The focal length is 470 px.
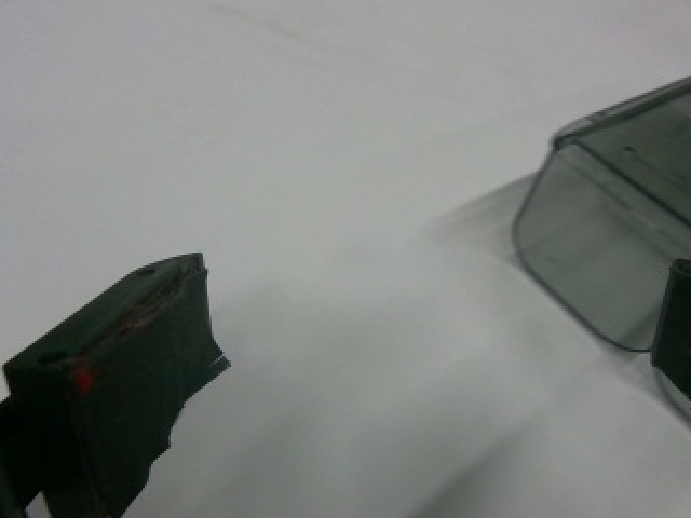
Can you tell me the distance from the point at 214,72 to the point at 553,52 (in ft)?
0.69

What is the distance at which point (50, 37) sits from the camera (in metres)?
0.22

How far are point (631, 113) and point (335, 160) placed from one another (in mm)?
111

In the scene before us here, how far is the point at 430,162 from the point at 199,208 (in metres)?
0.10

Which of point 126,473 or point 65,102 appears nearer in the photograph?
point 126,473

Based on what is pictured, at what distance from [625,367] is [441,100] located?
0.499 ft

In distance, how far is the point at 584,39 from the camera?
0.31 metres

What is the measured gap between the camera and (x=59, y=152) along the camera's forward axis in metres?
0.17

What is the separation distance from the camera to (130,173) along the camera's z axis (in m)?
0.17

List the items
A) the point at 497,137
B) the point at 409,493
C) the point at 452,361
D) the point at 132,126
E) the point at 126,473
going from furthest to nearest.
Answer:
the point at 497,137
the point at 132,126
the point at 452,361
the point at 409,493
the point at 126,473

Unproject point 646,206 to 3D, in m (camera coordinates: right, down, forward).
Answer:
(0.081, -0.014, 0.119)

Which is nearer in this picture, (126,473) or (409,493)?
(126,473)

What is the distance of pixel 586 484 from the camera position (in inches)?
4.59

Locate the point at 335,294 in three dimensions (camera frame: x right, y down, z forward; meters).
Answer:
(-0.003, 0.011, 0.147)

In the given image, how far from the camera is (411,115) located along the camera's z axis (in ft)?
0.72

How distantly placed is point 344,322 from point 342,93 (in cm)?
12.7

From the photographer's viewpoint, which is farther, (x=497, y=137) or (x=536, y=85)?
(x=536, y=85)

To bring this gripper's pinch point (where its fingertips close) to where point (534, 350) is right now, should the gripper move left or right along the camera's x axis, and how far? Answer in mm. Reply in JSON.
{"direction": "right", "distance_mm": 39}

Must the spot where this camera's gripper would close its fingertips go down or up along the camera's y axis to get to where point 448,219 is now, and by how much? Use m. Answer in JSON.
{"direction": "up", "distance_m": 0.023}

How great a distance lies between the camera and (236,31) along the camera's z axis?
0.25 meters

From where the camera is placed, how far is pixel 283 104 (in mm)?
211

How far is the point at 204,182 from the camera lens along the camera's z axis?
0.567ft

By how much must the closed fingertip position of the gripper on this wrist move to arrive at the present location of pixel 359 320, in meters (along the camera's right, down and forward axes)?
(-0.016, 0.011, 0.030)

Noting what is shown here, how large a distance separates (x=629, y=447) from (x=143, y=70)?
23.4 cm

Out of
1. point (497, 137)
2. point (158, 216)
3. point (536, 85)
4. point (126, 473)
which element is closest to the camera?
point (126, 473)

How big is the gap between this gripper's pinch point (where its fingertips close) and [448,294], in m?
0.04

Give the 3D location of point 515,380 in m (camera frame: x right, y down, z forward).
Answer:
(0.050, 0.036, 0.134)
